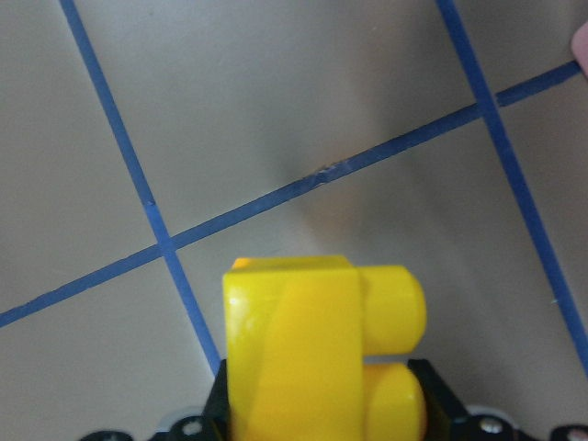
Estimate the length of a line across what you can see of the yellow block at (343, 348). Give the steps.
Actual size ≈ 5.5 cm
Opposite edges: (227, 348), (413, 348)
Apparent size = 413 - 227 = 186 px
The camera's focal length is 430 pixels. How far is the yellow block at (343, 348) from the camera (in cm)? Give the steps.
Depth = focal length · actual size / apparent size = 430 · 5.5 / 186 = 12.7 cm
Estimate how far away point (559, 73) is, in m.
0.272
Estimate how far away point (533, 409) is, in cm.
28.9
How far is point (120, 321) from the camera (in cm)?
31.9
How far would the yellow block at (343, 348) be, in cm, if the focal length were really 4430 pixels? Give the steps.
Depth = focal length · actual size / apparent size = 4430 · 5.5 / 186 = 131.0 cm
